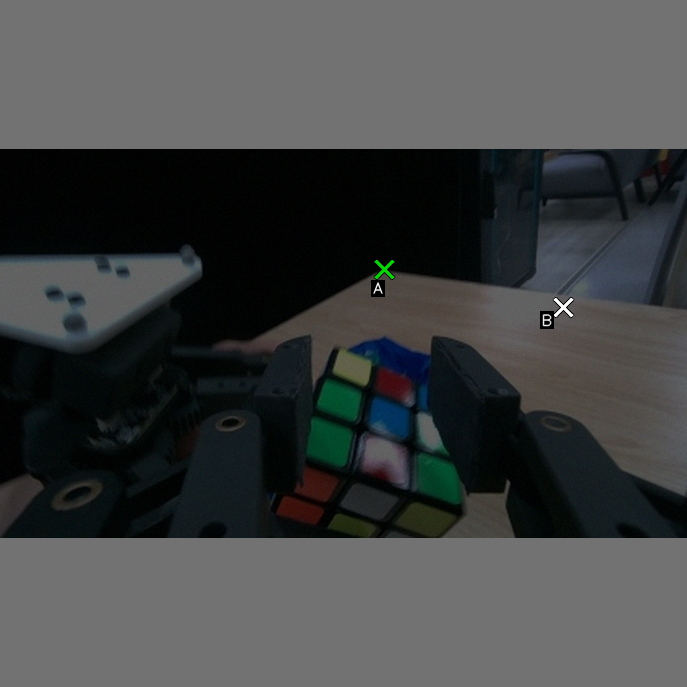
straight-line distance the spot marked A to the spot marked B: 112.7 cm
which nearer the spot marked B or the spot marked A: the spot marked B
